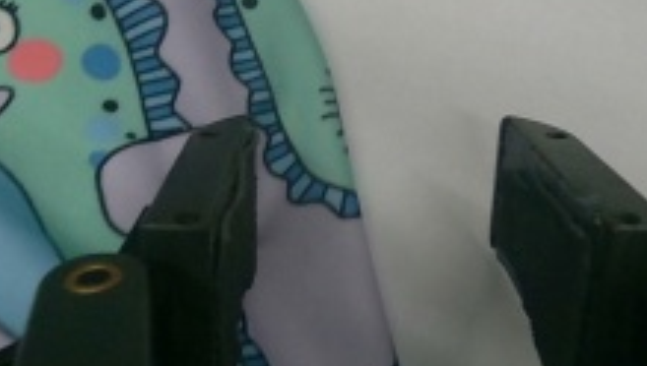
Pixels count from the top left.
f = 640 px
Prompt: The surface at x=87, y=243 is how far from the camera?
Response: roughly 9.7 centimetres

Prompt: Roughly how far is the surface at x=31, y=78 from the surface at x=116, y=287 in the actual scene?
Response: roughly 5.5 centimetres

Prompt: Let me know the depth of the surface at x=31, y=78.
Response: roughly 10.6 centimetres

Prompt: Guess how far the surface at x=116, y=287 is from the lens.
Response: roughly 6.8 centimetres

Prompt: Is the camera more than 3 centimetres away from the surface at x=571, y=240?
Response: yes

